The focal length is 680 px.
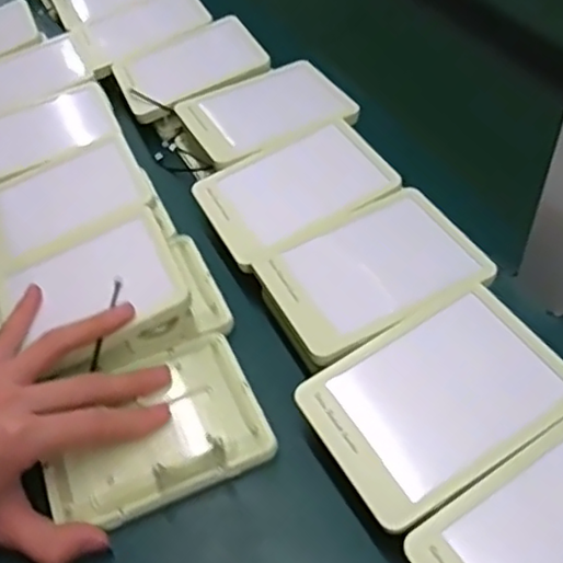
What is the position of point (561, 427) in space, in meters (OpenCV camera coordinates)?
(0.147, 0.077, 0.366)

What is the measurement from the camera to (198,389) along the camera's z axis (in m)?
0.431

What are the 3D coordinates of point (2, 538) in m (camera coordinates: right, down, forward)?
(-0.151, 0.139, 0.366)

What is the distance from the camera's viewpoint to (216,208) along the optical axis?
521mm

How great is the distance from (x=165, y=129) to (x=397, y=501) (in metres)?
0.404

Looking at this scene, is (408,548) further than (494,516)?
No

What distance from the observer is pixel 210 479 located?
401 millimetres

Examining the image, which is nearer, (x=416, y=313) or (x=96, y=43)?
(x=416, y=313)

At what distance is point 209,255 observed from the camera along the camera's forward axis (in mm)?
525

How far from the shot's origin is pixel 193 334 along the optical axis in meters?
0.469

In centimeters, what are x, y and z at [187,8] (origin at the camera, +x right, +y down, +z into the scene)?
(-10.1, -29.4, 72.5)

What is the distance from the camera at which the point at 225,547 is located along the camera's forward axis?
38.8 centimetres

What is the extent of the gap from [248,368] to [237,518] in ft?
0.339

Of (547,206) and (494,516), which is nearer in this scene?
(494,516)

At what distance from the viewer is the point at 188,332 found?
469 millimetres

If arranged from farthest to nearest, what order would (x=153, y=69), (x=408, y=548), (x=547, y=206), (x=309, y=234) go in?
(x=153, y=69) → (x=309, y=234) → (x=547, y=206) → (x=408, y=548)

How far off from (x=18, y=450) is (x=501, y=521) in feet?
0.879

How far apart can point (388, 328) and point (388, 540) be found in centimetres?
12.5

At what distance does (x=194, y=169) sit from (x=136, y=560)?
322 mm

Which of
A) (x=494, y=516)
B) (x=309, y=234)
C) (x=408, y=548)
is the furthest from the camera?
(x=309, y=234)

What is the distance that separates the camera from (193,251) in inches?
20.51

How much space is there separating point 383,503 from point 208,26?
0.499 meters

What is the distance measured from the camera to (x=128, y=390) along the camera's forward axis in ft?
1.386
